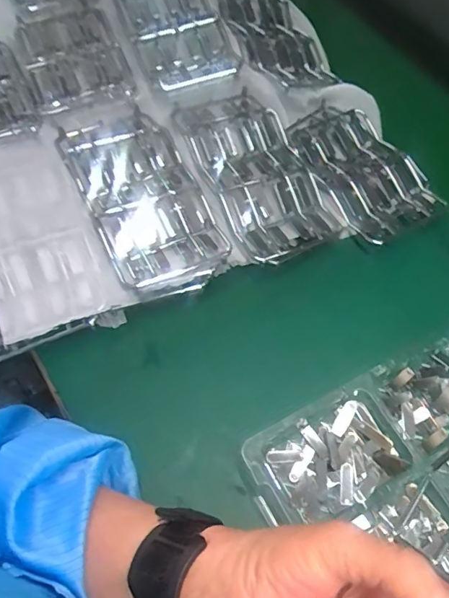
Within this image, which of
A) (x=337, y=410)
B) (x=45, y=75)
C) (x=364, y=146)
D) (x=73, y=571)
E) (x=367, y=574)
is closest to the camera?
(x=367, y=574)

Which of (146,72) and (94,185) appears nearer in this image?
(94,185)

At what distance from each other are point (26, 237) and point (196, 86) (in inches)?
8.57

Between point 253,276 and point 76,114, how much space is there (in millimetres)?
237

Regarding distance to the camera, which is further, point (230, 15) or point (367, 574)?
point (230, 15)

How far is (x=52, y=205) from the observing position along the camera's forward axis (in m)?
0.428

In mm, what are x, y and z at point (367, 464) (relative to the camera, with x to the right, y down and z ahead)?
(100, 116, 315)

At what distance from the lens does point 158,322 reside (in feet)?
1.301

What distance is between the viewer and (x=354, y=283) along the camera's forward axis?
434 mm

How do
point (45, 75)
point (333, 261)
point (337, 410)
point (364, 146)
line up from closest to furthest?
point (337, 410) → point (333, 261) → point (364, 146) → point (45, 75)

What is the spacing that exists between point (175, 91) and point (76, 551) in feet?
1.362

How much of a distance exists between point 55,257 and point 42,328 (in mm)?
66

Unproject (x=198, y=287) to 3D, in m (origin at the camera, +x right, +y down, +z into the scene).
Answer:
(-0.019, -0.008, 0.397)

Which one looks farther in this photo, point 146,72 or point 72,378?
point 146,72

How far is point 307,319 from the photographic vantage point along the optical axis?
0.430 metres

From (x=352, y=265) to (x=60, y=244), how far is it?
24.8 cm

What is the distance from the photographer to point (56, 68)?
21.50 inches

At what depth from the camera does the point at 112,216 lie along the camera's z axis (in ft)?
1.344

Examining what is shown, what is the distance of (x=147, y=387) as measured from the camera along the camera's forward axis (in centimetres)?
39.7

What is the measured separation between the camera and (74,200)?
1.400 feet

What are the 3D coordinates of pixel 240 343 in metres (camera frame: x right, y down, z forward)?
(0.016, 0.040, 0.413)

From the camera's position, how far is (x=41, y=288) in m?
0.394

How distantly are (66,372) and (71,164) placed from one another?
0.188 metres
